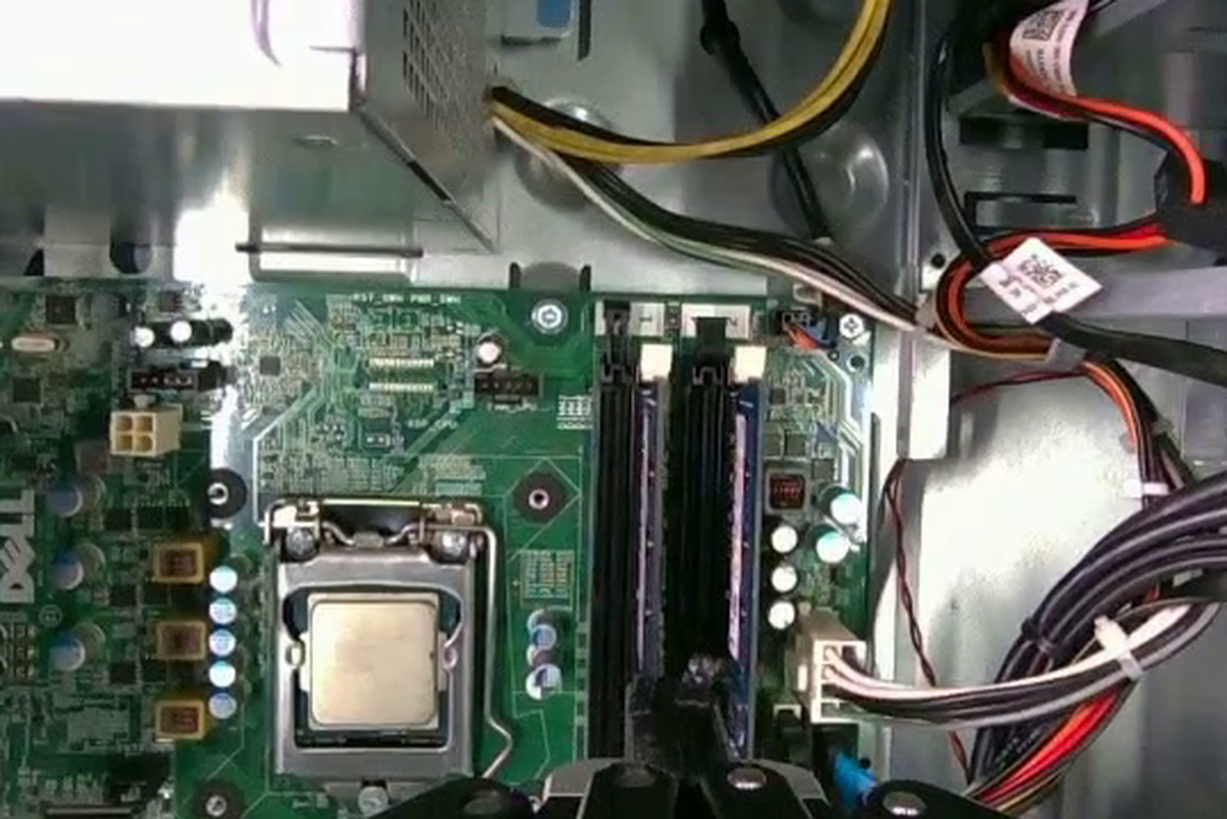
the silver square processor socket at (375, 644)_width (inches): 1.2
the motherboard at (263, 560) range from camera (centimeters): 21.2
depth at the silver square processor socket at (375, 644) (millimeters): 210
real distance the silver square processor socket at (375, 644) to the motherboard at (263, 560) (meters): 0.033
